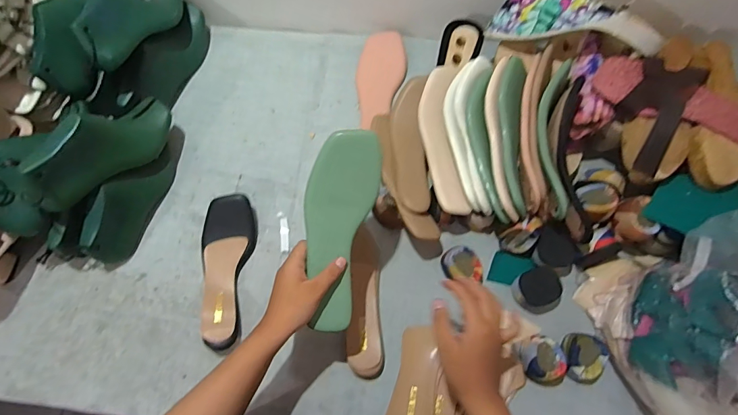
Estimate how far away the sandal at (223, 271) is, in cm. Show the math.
Edges: (237, 194), (211, 350)
Real size ≈ 24.3 cm
Size in pixels = √((237 − 211)² + (350 − 194)²) = 158 px
Focal length ≈ 400 px
Depth = focal length × real size / size in pixels = 400 × 24.3 / 158 = 61.5 cm
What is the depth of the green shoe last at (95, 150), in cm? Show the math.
Edges: (29, 183), (165, 106)
Real size ≈ 22.4 cm
Size in pixels = √((165 − 29)² + (183 − 106)²) = 156 px
Depth = focal length × real size / size in pixels = 400 × 22.4 / 156 = 57.4 cm
